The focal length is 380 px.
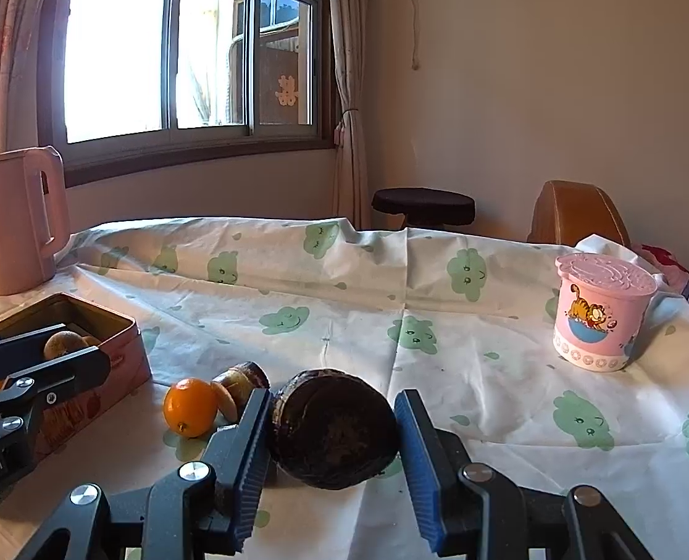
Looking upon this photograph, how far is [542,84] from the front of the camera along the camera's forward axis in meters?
1.860

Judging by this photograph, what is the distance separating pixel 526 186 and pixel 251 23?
183.9 cm

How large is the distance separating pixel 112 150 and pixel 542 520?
155.1cm

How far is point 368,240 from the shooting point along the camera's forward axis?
17.30 inches

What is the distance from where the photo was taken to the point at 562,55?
1726mm

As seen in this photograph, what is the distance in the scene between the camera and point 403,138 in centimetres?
243.6

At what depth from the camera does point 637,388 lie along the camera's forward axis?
245 mm

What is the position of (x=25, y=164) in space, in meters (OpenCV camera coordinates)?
(-0.455, -0.175, 0.381)

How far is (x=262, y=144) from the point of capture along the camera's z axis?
181.5 centimetres

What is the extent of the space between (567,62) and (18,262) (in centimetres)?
260.3

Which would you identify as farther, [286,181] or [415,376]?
[286,181]

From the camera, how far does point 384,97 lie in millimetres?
2394

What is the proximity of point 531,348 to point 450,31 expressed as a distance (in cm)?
245.4

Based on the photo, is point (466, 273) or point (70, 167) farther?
point (70, 167)

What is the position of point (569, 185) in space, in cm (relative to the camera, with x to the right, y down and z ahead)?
(86.4, -37.2, 124.2)

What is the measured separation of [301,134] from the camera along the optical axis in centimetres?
216.6

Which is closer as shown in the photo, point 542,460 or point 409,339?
point 542,460

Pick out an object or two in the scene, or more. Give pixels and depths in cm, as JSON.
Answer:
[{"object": "dark brown round fruit", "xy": [334, 431], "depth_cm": 9.9}, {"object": "tin", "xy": [123, 336], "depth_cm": 23.9}]
